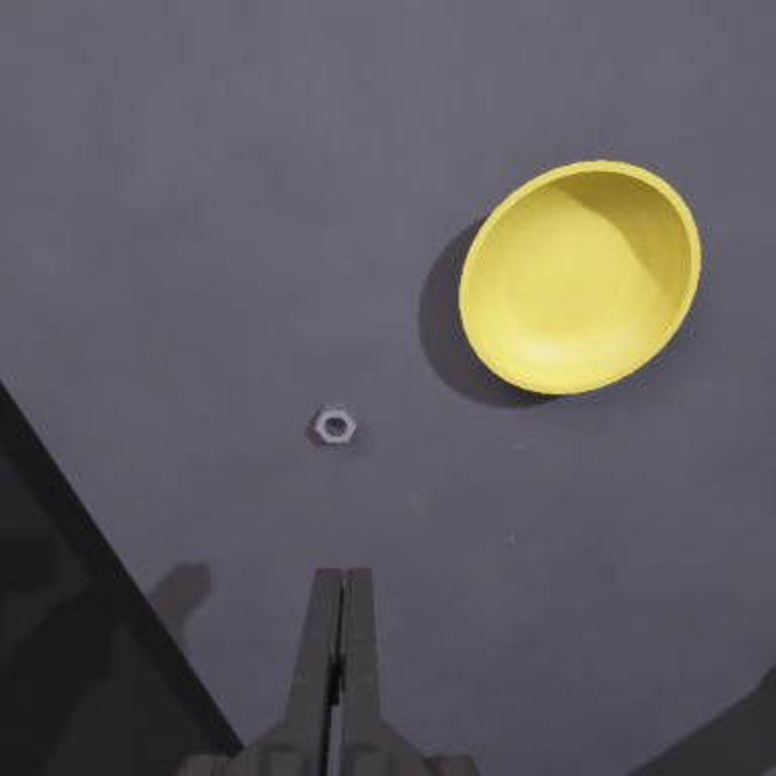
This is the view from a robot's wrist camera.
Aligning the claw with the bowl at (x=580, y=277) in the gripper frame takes 8.9 centimetres right and 5.9 centimetres up.
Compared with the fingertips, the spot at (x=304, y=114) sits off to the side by 1.8 centimetres left.
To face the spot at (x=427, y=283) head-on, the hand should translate 2.9 centimetres right and 5.5 centimetres up.
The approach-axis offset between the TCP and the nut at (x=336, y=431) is 10.5 centimetres.
